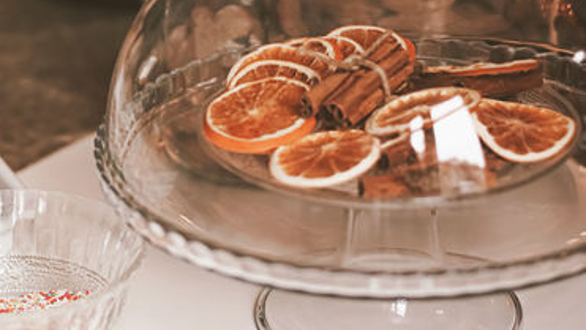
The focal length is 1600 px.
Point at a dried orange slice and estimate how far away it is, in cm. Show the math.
Location: (417, 109)
Opposite edges: (364, 127), (477, 92)
Apparent size = sqrt((477 - 364)**2 + (127 - 92)**2) = 118 px
Real size ~ 6.2 cm
Depth = focal length * real size / apparent size = 1600 * 6.2 / 118 = 84.1 cm
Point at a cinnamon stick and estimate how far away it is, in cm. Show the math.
Location: (482, 78)
Opposite edges: (409, 79), (542, 76)
Apparent size = sqrt((542 - 409)**2 + (79 - 76)**2) = 133 px
Real size ~ 7.3 cm
Depth = focal length * real size / apparent size = 1600 * 7.3 / 133 = 87.8 cm
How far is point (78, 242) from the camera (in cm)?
94.7
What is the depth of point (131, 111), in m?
0.925
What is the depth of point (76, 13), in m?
1.372
